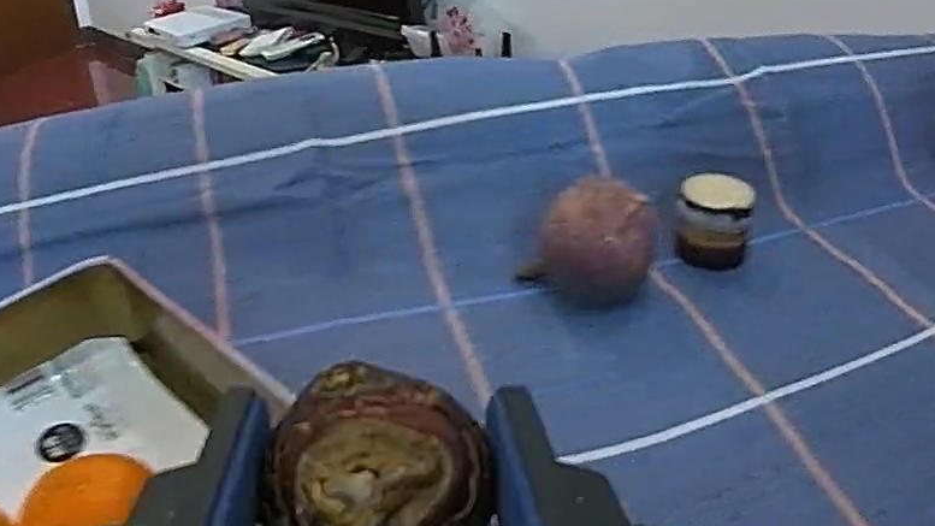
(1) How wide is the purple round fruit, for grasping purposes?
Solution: The real width of the purple round fruit is roughly 5 cm.
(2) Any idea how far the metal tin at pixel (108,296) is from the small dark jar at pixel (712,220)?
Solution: Measured point to point, the metal tin and the small dark jar are 24 cm apart.
